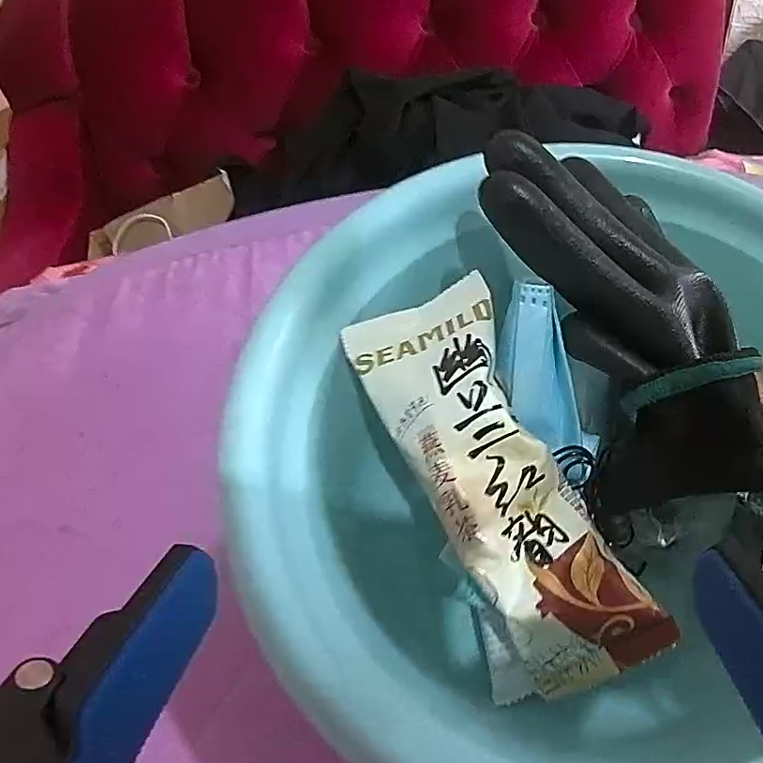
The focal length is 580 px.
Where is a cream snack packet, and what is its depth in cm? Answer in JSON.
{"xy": [582, 621], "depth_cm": 17.3}
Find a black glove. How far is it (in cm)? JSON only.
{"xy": [650, 321], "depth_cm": 18.2}
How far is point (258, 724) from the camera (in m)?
0.193
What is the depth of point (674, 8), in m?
0.781
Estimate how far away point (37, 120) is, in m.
0.668
